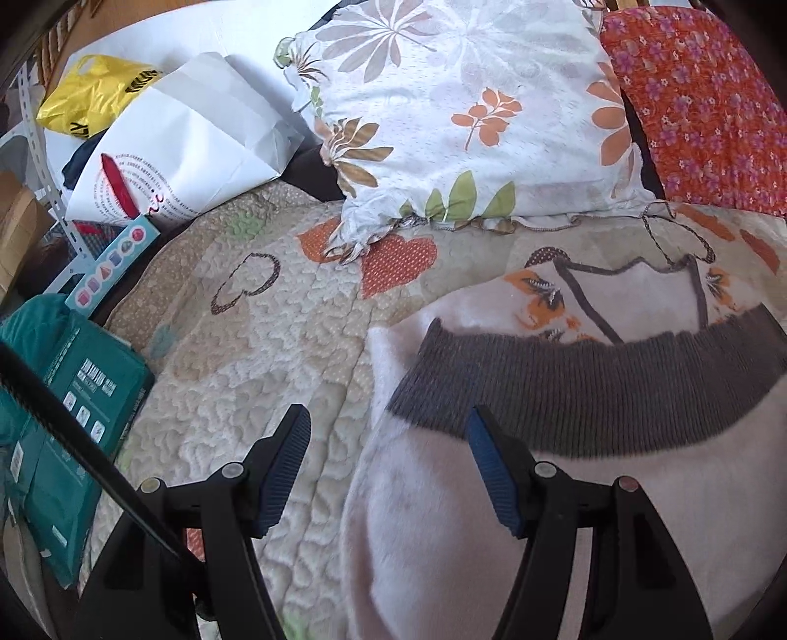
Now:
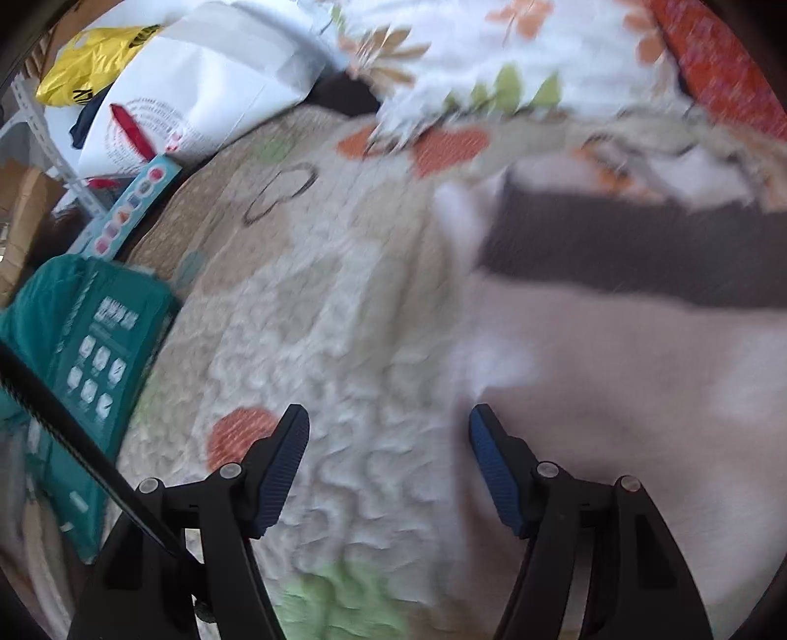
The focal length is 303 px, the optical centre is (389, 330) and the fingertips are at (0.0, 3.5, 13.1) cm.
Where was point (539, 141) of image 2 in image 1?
[483, 259]
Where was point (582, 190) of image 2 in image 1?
[507, 328]
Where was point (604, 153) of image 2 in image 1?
[541, 277]
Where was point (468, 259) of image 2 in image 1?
[386, 400]
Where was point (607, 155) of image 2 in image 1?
[544, 278]
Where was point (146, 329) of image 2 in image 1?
[124, 399]
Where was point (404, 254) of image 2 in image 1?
[340, 382]
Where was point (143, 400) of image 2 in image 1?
[120, 462]
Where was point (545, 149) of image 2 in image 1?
[486, 270]
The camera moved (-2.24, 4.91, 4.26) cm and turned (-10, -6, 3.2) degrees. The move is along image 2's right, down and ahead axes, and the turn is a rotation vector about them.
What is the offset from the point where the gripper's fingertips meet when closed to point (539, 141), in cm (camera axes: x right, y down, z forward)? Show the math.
Match in image 1: (483, 259)
Lens distortion: too large to triangulate
Estimated depth: about 20.7 cm
Right of the camera: about 13.4 cm
Down from the camera: about -16.8 cm
From the fingertips = (right, down, depth) - fingertips = (13.4, -16.8, 20.7) - (0.0, 3.5, 13.1) = (13.4, -20.3, 7.6) cm
Is that point where the fingertips would close? no
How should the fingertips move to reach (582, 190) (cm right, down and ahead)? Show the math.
Match in image 1: (507, 328)
Lens distortion: too large to triangulate
Estimated depth: about 14.7 cm
Right of the camera: about 12.1 cm
Down from the camera: about -8.8 cm
From the fingertips = (right, down, depth) - fingertips = (12.1, -8.8, 14.7) - (0.0, 3.5, 13.1) = (12.1, -12.3, 1.6) cm
Is that point where the fingertips would close? no
